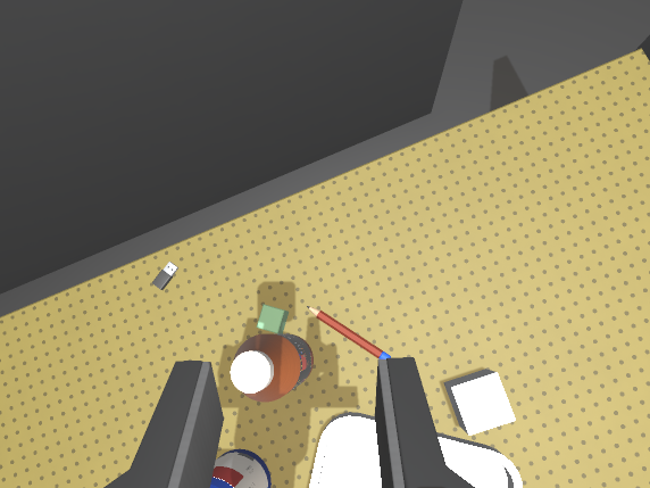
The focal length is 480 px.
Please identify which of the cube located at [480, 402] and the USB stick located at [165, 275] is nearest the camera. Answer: the cube
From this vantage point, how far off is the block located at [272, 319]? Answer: approximately 48.7 centimeters
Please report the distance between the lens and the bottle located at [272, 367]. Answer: approximately 35.1 centimeters
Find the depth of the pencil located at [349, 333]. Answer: approximately 49.9 centimeters
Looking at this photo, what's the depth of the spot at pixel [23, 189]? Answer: approximately 94.3 centimeters
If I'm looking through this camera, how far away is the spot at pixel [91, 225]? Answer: approximately 121.6 centimeters
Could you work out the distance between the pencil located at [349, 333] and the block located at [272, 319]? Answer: approximately 8.3 centimeters
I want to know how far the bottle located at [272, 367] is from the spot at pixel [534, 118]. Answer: approximately 40.1 centimeters
